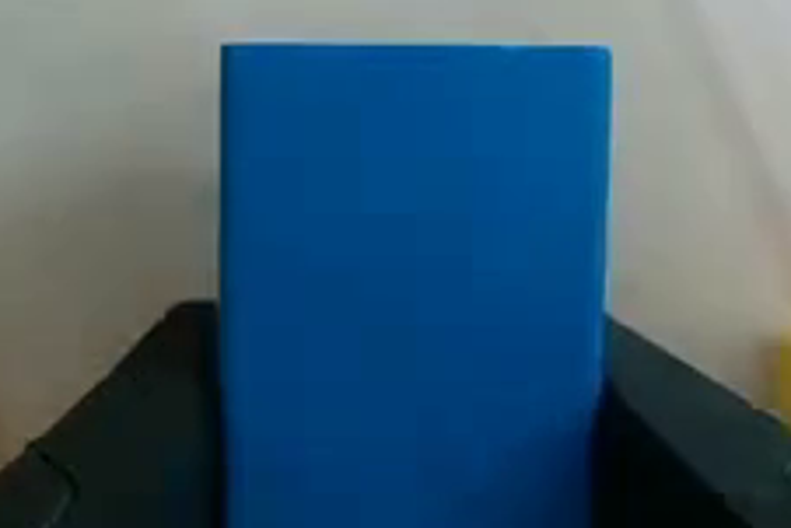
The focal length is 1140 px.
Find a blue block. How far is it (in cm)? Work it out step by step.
Pixel: (414, 386)
Edges: (220, 419), (591, 424)
Apparent span = √((591 - 220)² + (424 - 419)²) = 371 px
Actual span ≈ 2.7 cm
Depth = focal length × actual span / apparent span = 1140 × 2.7 / 371 = 8.3 cm
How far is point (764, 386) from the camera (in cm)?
13.3
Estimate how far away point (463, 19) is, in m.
0.130
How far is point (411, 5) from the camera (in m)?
0.129
